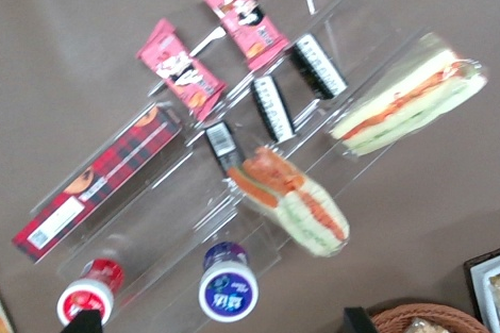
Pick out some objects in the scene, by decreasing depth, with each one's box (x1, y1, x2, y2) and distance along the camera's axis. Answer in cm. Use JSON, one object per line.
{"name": "pink snack packet", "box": [136, 19, 227, 121], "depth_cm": 50.1}
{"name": "red plaid box", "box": [13, 105, 182, 262], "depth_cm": 47.0}
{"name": "blue-lidded white bottle", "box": [199, 242, 259, 322], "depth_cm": 38.3}
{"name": "wrapped sandwich", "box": [227, 147, 349, 256], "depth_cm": 36.9}
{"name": "wrapped sandwich", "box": [331, 33, 486, 155], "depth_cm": 35.9}

